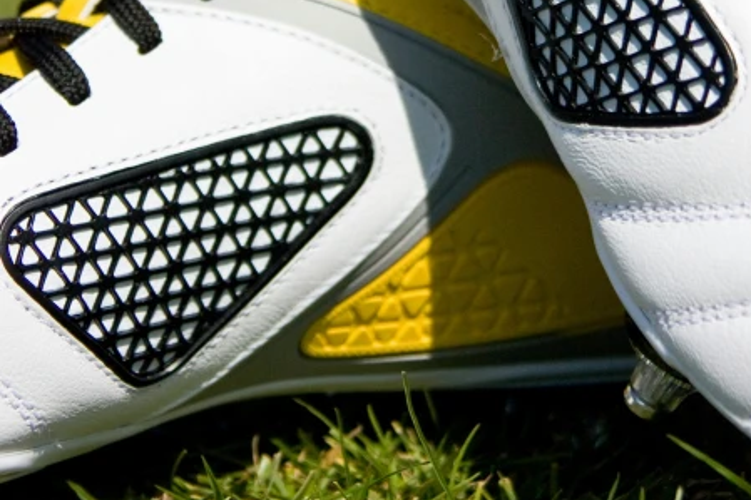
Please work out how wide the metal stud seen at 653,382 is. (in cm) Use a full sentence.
From the image, the width of the metal stud seen at 653,382 is estimated at 1.0 centimetres.

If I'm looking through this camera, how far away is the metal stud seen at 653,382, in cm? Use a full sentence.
Along the camera's viewing axis, the metal stud seen at 653,382 is 37.9 centimetres out.

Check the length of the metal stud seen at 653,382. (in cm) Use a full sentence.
Judging from the image, the metal stud seen at 653,382 is about 1.7 centimetres long.

